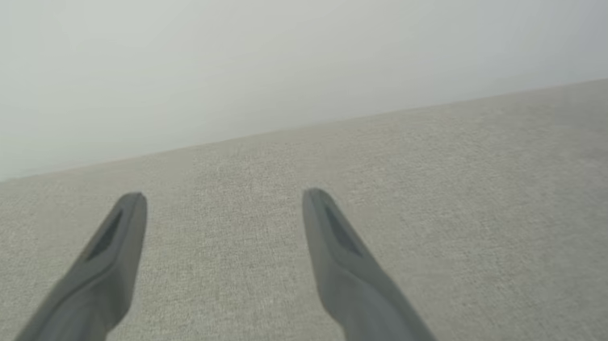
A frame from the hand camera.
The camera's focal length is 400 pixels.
Question: Determine whether point (39, 284) or point (323, 80) is closer to the camera.
Answer: point (39, 284)

Question: Could you check which is nearer to the camera, point (575, 18) or point (149, 323)?
Answer: point (149, 323)

Question: how far away is point (162, 270) from the camera in this shot
Answer: 25.3 centimeters

Question: In this picture, how far from the camera is point (77, 334)?
Answer: 6.7 centimeters

Question: Point (322, 94) is how far from the camera?
Answer: 64.0 centimeters

